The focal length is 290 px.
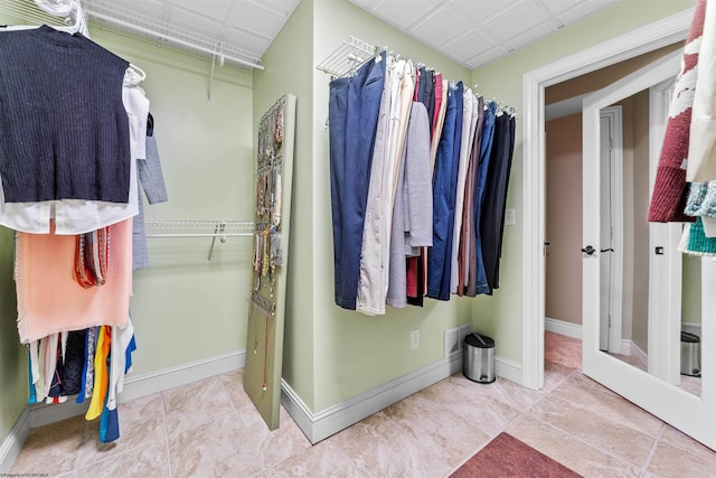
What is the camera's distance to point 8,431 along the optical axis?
1.33m

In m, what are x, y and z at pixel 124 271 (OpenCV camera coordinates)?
(-1.05, 0.15, 1.30)

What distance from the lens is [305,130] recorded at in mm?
1539

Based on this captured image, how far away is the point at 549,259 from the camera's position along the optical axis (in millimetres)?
3254

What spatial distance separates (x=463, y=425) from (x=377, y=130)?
1623 mm

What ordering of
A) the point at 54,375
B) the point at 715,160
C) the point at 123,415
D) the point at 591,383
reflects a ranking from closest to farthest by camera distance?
1. the point at 715,160
2. the point at 54,375
3. the point at 123,415
4. the point at 591,383

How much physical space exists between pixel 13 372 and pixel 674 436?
11.1ft

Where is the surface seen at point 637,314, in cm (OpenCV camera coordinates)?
(182, 49, 188)

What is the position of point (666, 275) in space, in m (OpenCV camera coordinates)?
(1.80, 0.22, 1.68)

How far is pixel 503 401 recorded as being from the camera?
1822 mm

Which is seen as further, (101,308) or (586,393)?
(586,393)

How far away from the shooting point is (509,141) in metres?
1.66

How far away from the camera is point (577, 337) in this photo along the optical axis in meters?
2.97

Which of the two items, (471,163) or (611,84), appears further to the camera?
(611,84)

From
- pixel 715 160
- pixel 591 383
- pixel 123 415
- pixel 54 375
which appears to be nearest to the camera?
pixel 715 160

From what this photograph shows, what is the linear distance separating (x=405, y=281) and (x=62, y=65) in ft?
5.12

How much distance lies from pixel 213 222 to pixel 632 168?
287 cm

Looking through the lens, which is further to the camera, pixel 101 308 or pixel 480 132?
pixel 480 132

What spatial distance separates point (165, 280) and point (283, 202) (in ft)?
3.52

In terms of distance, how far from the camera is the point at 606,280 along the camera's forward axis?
204 centimetres

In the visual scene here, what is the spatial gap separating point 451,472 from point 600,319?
1.57 meters

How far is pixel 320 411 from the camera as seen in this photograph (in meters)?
1.50

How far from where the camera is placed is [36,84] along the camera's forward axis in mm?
1040
